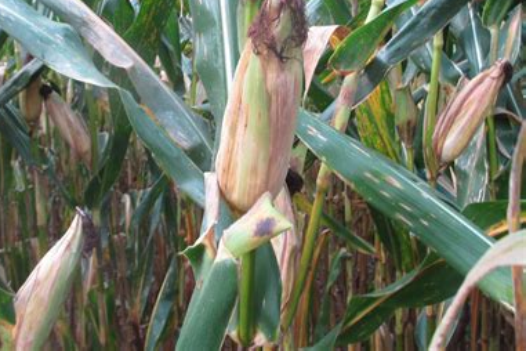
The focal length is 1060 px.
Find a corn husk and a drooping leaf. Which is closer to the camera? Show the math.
Corn husk: at (264, 102), depth ≈ 97.9 cm
Drooping leaf: at (405, 201), depth ≈ 116.2 cm
Comparison: 97.9 < 116.2
Closer to the camera: corn husk
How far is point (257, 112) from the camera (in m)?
0.982
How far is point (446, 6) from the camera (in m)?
1.308
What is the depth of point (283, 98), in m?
0.985
